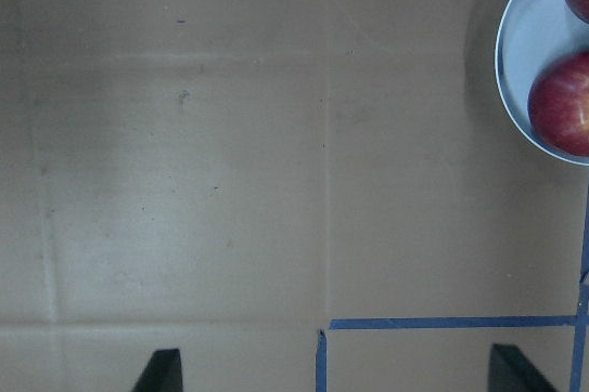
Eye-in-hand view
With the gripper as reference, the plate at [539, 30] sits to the right.
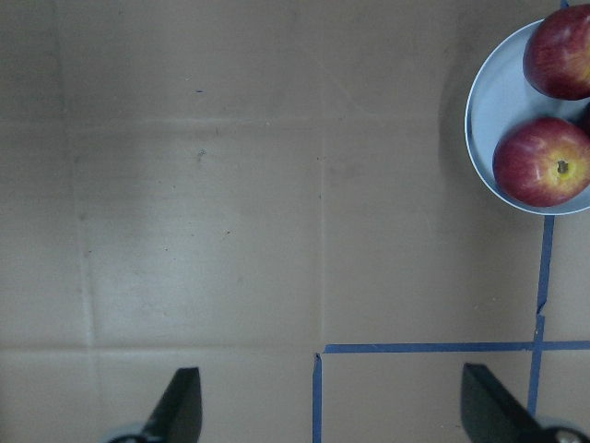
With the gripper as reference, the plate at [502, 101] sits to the right.
